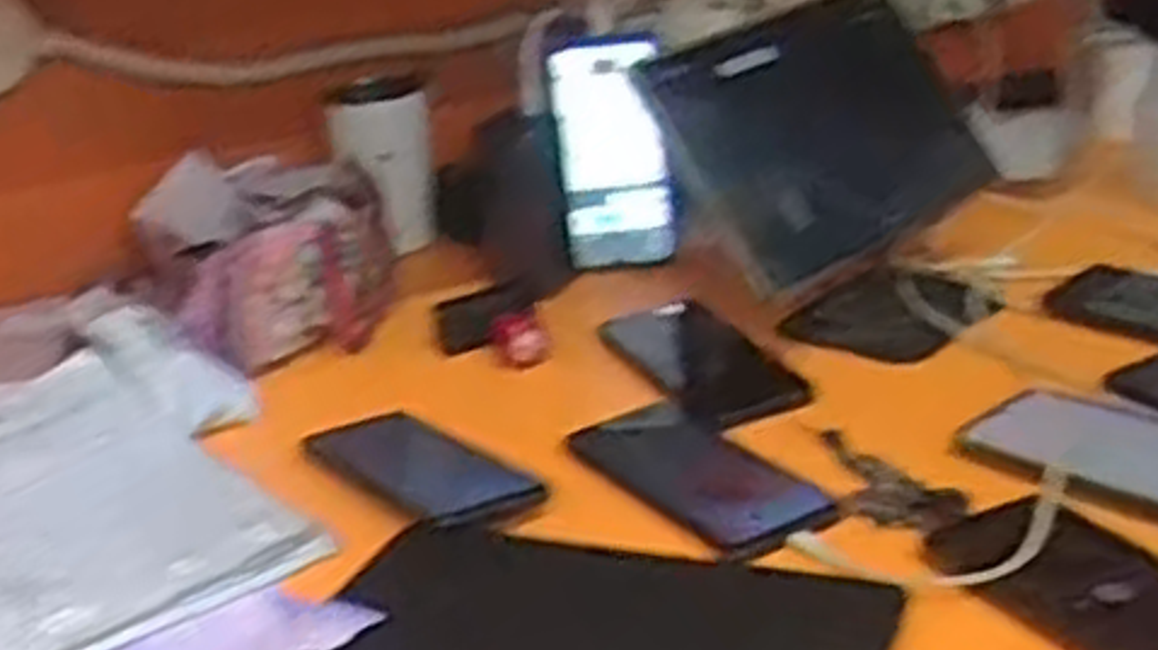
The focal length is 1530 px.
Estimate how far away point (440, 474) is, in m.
0.842
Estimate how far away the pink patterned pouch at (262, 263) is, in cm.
107.1
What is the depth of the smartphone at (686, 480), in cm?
81.9
